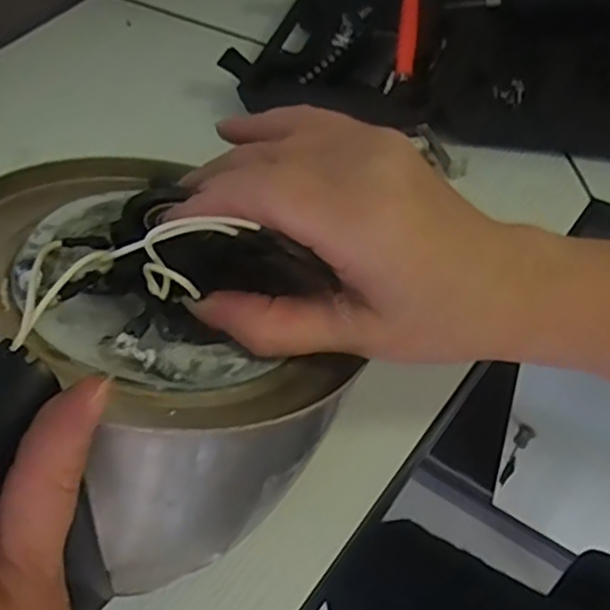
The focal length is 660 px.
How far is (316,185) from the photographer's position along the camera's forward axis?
7.72 inches

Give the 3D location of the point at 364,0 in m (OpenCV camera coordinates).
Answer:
(0.059, -0.295, 0.644)

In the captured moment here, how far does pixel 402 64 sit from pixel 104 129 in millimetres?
269

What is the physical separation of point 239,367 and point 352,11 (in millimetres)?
521

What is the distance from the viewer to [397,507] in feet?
3.590

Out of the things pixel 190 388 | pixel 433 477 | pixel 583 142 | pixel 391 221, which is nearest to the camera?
pixel 391 221

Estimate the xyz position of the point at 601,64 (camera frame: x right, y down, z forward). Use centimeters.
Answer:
(24.0, -19.5, 52.5)

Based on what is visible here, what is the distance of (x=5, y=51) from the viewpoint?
741mm

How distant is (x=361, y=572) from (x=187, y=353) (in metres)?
0.414

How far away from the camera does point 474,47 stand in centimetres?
54.9

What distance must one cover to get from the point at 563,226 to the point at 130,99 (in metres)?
0.401

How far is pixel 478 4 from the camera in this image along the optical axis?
0.573 meters

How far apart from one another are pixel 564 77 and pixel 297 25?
10.22 inches

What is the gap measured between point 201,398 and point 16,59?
2.149ft

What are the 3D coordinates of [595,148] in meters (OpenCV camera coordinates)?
(0.218, -0.117, 0.485)

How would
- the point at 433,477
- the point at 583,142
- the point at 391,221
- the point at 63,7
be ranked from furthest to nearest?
the point at 433,477 > the point at 63,7 > the point at 583,142 > the point at 391,221

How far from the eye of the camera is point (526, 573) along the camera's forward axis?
1034 millimetres

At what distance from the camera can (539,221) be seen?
0.474 metres

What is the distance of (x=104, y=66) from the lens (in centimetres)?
66.7

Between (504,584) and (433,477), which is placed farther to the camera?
(433,477)

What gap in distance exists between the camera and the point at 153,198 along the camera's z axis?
232 mm

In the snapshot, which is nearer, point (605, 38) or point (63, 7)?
point (605, 38)

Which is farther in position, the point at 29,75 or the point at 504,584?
the point at 29,75
